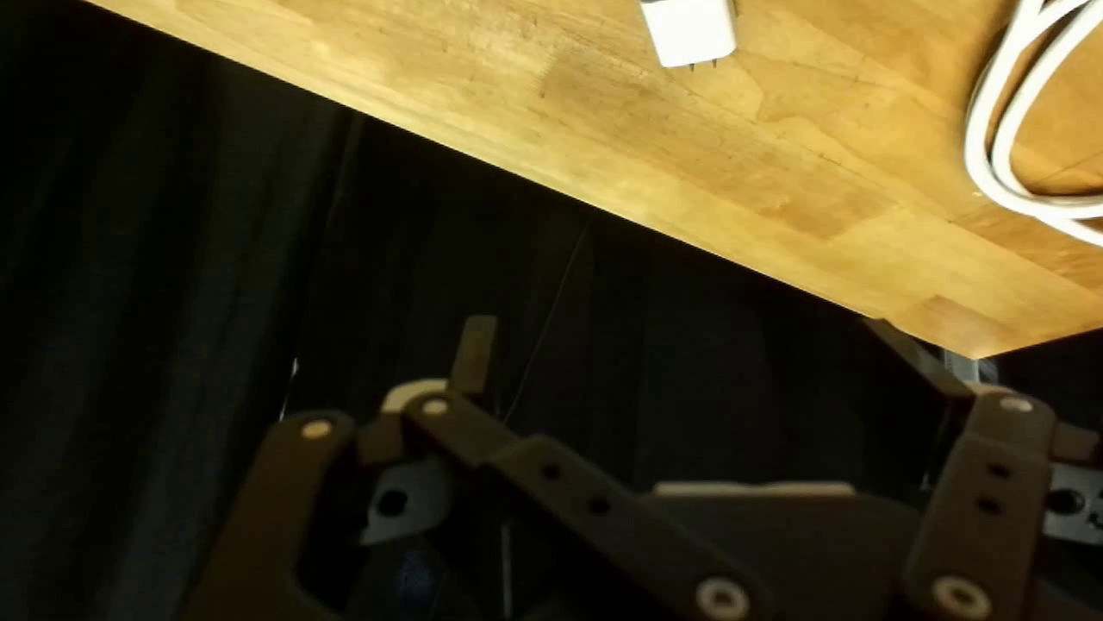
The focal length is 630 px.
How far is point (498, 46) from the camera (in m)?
0.393
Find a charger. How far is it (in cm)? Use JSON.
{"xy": [679, 41], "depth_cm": 33.7}
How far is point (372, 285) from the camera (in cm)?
54.7
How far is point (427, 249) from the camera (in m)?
0.574
